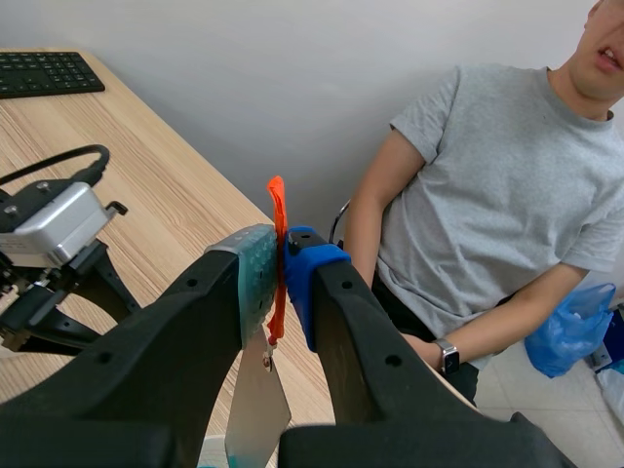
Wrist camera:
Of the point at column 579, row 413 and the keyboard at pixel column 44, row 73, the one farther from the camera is the point at column 579, row 413.
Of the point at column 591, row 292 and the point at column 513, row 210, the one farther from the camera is the point at column 591, row 292.
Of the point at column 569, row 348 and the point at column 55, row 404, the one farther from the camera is the point at column 569, row 348.
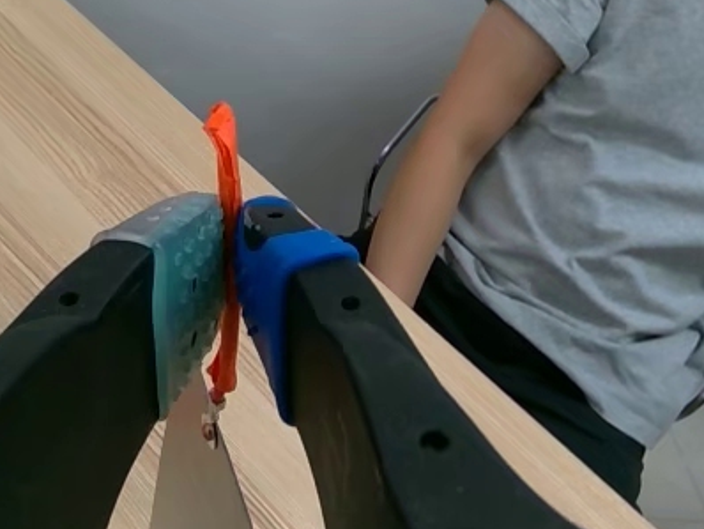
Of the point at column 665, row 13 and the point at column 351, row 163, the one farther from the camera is the point at column 351, row 163.
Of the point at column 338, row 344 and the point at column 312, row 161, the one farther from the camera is the point at column 312, row 161.
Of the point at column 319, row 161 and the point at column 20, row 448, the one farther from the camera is the point at column 319, row 161.
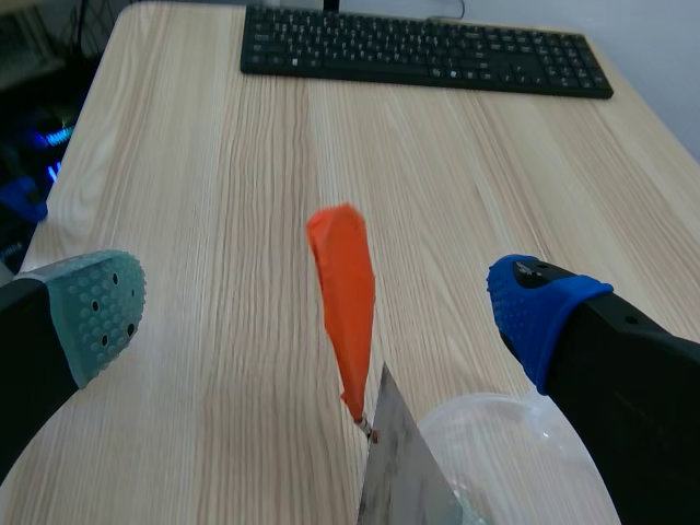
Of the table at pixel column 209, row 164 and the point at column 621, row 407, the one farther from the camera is the table at pixel column 209, row 164.
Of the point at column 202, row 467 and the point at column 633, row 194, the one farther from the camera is the point at column 633, row 194.
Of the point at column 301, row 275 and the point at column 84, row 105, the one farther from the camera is the point at column 84, row 105.
